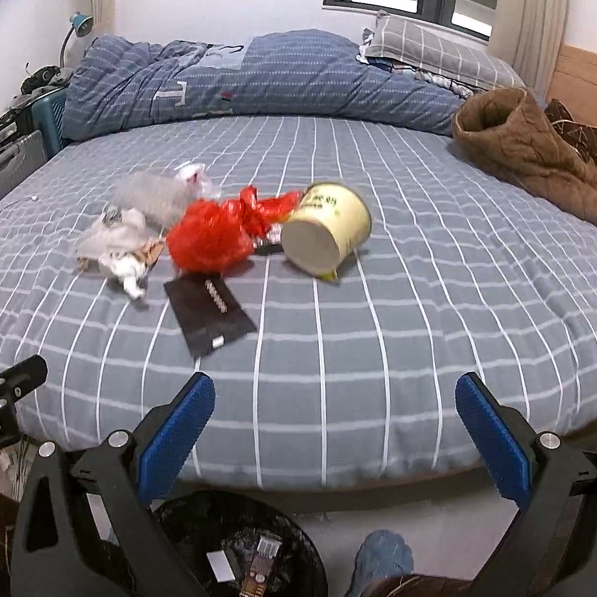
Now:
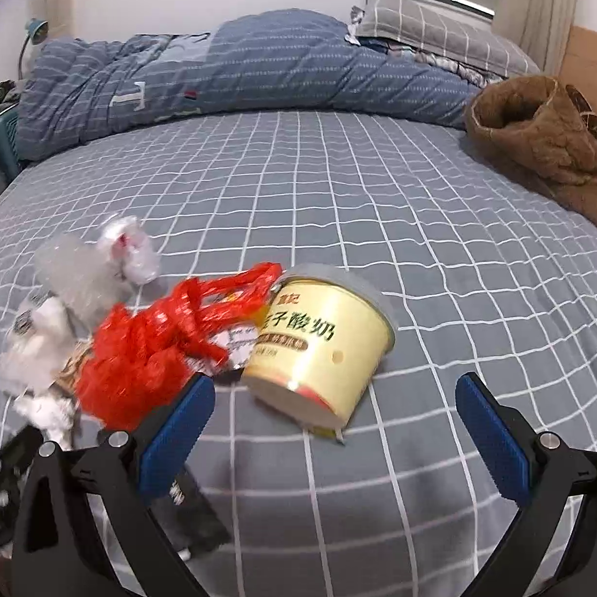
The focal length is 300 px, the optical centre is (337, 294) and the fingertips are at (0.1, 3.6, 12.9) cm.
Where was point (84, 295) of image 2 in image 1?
[164, 206]
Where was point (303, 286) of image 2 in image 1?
[321, 186]
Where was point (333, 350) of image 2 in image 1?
[335, 210]
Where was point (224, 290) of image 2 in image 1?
[267, 205]
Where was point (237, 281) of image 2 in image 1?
[276, 200]
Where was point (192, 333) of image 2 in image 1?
[254, 208]
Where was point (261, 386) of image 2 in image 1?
[293, 233]
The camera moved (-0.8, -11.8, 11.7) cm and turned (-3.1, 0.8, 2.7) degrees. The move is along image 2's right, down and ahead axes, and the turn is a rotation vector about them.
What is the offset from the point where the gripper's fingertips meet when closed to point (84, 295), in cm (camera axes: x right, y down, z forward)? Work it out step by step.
Same point in image 1: (164, 206)
Lens distortion: too large to triangulate
Depth ≈ 18.9 cm
Right of the camera ≈ -21.7 cm
Down from the camera ≈ 0.1 cm
Offset = (right, down, depth) - fingertips = (-21.7, 0.1, 18.9) - (0.1, 3.6, 12.9) = (-21.8, -3.5, 6.0) cm
Between the fingers? no
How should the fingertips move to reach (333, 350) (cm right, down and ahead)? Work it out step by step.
Same point in image 1: (335, 210)
Lens distortion: small
With the camera's turn undone = (335, 210) rotated by (3.1, -0.8, -2.7) degrees = (326, 192)
Disparity in y = 192 - 350 = -158 px
Pixels from centre = 192 - 294 = -102 px
Depth = (focal length · move down - pixels from centre · move ahead) / disparity = (300 · (-11.8) - (-102) · 11.7) / (-158) = (-3540 - (-1193.4)) / (-158) = -2346.6 / (-158) = 14.9 cm
Right of the camera = (x - centre x) · depth / focal length = (333 - 337) · 14.9 / 300 = -0.2 cm
Down from the camera = (y - centre y) · depth / focal length = (350 - 294) · 14.9 / 300 = 2.8 cm
Offset = (right, down, depth) - fingertips = (-0.2, 2.8, 14.9) - (0.1, 3.6, 12.9) = (-0.3, -0.8, 2.0) cm
Between the fingers? no
